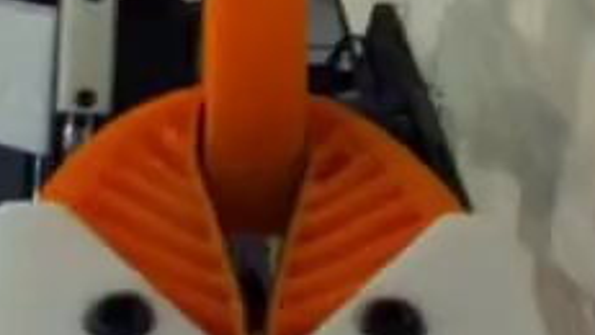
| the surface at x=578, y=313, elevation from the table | 0.000 meters |
